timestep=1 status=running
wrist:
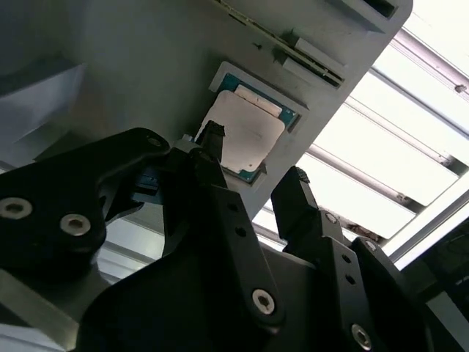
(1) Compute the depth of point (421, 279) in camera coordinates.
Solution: 56.3 inches
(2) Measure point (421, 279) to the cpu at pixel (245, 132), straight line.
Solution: 65.4 inches
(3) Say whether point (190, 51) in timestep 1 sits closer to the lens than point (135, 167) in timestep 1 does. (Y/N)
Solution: N
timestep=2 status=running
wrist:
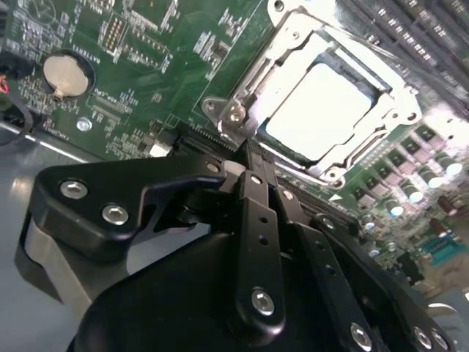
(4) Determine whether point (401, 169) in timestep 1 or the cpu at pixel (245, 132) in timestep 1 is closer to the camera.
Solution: the cpu at pixel (245, 132) in timestep 1
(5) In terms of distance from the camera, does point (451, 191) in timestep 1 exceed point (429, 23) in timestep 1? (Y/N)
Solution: Y
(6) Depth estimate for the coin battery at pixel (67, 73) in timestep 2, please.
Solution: 5.4 inches
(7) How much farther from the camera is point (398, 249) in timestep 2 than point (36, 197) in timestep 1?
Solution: 6.4 inches
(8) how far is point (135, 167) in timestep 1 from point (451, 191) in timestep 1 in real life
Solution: 8.9 inches
